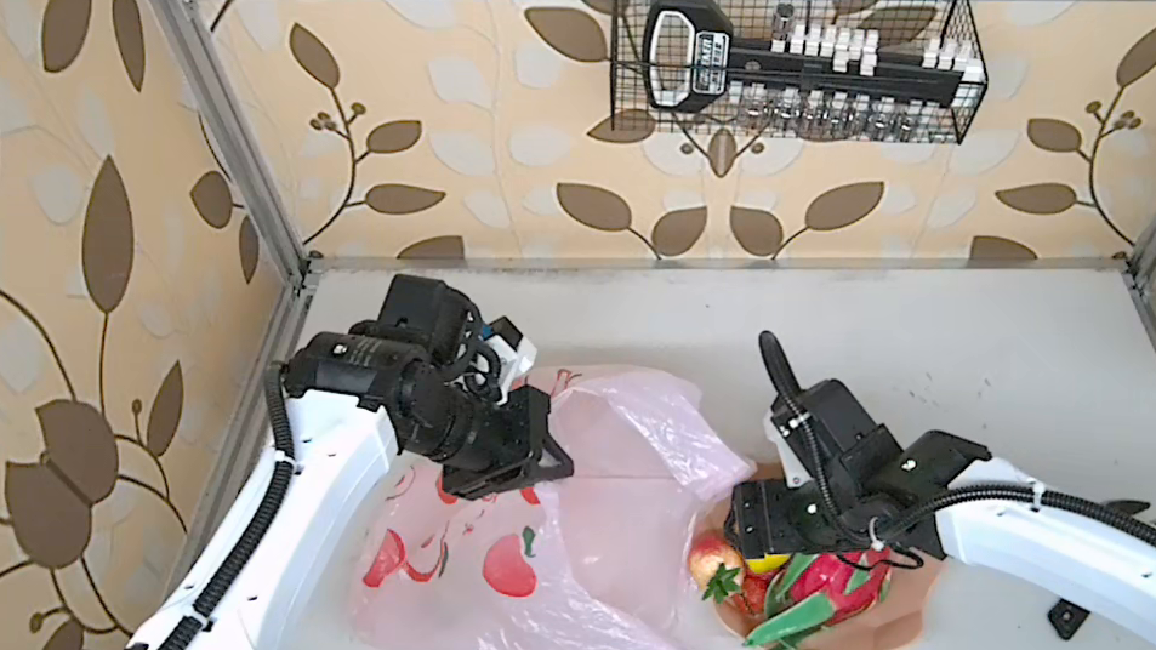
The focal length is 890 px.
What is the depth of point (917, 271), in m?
1.235
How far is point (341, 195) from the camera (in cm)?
118.7
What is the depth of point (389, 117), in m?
1.093
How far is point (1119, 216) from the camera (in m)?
1.202
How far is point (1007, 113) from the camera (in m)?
1.070
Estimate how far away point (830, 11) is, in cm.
95.9
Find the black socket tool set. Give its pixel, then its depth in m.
(802, 74), 0.857 m
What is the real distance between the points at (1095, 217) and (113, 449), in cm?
120.5
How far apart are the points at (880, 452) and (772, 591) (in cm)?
25.1
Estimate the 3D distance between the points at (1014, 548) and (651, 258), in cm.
78.8
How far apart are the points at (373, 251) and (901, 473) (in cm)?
88.5
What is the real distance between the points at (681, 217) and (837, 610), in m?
0.577
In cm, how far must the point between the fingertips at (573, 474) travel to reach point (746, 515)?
15.6
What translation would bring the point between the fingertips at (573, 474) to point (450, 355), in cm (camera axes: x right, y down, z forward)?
-8.0, -10.5, -11.7
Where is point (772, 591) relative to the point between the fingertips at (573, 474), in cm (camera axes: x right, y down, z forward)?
18.5, 12.4, 8.4
